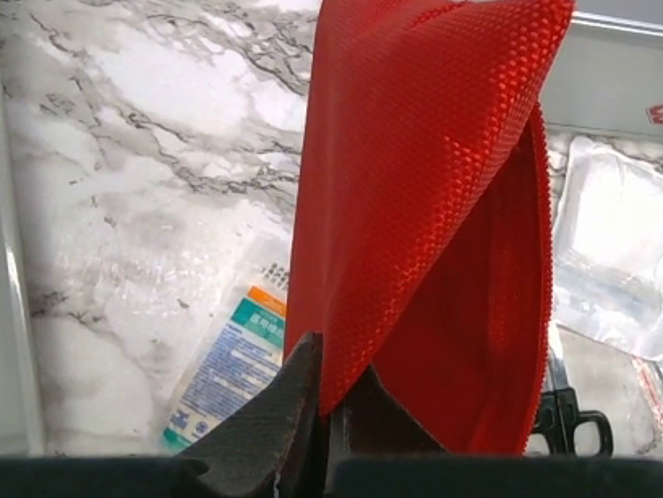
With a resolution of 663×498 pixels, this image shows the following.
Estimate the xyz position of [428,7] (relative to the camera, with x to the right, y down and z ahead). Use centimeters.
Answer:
(1.8, -4.3, 11.4)

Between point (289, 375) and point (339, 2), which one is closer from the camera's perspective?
point (289, 375)

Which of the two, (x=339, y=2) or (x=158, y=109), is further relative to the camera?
(x=158, y=109)

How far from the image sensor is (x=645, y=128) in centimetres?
36.6

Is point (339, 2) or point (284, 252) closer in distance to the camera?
point (339, 2)

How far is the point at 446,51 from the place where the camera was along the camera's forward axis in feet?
0.318

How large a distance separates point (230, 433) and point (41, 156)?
10.70 inches

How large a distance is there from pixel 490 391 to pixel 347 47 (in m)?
0.084

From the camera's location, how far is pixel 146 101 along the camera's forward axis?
0.332m

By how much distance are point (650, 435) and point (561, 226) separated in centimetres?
13.4

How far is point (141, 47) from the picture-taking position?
33.6cm

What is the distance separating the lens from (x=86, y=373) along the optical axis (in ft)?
1.007

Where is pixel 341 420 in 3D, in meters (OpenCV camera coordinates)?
(0.001, 0.025, 0.093)

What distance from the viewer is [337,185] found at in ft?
0.389

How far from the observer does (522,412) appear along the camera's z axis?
14.3cm

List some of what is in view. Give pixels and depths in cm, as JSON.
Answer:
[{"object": "red pouch", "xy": [423, 195], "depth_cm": 9.4}]

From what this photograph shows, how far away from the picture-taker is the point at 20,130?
0.318m

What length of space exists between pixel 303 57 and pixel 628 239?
20.9 centimetres
